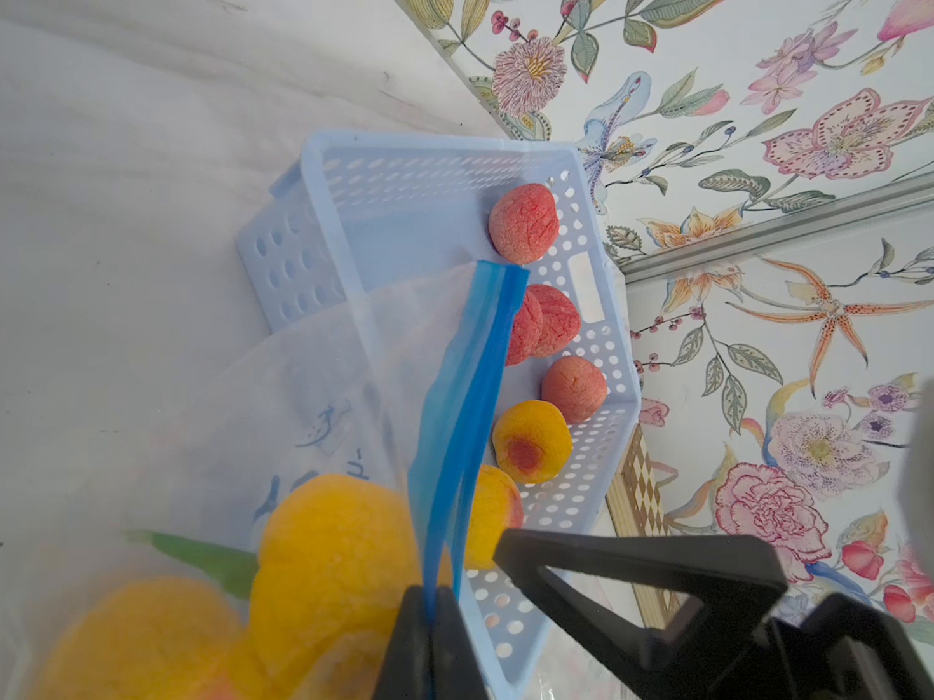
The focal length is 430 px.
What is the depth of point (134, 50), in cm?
19.1
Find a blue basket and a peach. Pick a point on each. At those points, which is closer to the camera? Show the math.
Blue basket: at (377, 215), depth ~ 28.4 cm
Peach: at (533, 443), depth ~ 32.8 cm
Depths: 28.4 < 32.8
Answer: blue basket
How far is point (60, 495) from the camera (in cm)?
15.1
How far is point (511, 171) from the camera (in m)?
0.36
